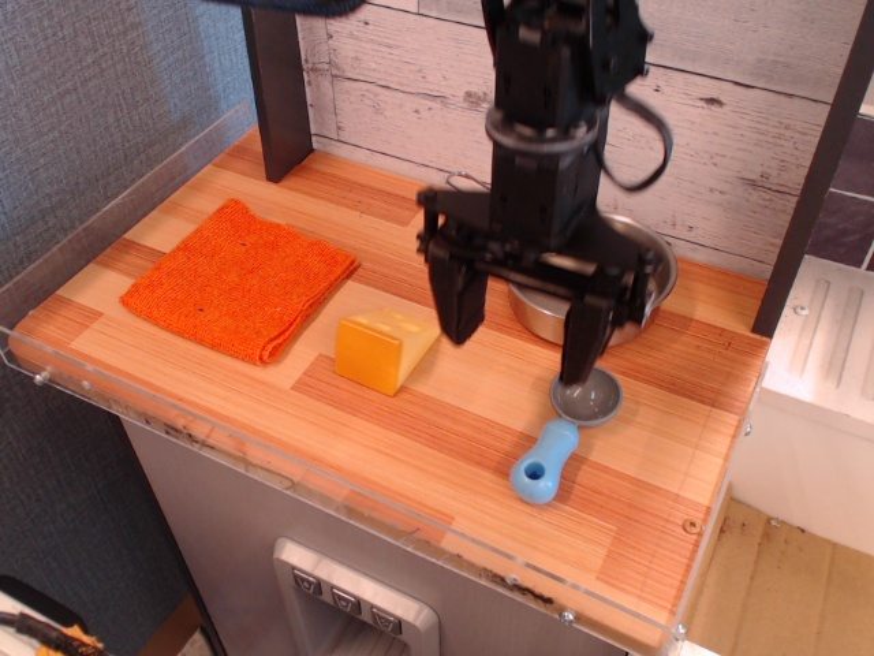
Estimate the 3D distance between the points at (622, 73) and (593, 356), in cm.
10.9
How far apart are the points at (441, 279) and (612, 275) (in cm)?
7.1
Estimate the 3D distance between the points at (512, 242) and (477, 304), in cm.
6.1
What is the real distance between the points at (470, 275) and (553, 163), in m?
0.08
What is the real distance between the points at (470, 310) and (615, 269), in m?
0.07
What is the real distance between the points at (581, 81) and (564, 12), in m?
0.03
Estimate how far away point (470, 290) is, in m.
0.36
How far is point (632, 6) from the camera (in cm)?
26.7
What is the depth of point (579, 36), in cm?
26.7
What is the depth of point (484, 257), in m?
0.34
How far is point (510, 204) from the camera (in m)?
0.31
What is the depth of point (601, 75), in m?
0.27
